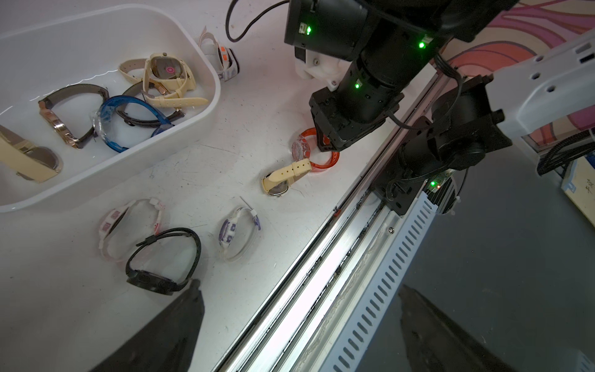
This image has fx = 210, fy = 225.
how much do i slide the jaws over and up or down so they're lined up on the white storage box at (193,135)
Give it in mm. No need to be exact. Return JSON. Use signs: + is right and down.
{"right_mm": -130, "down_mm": -20}
Does the TCP fall short of the white storage box at (193,135) after 400 millimetres along its heading? Return JSON.
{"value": false}
If the gripper were to line up with the cream watch at (283,175), would it shift left or right? Return JSON.
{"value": "left"}
what is distance of the cream watch at (283,175) to the camera
Give it in mm. No need to be exact. Return JSON.
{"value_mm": 251}
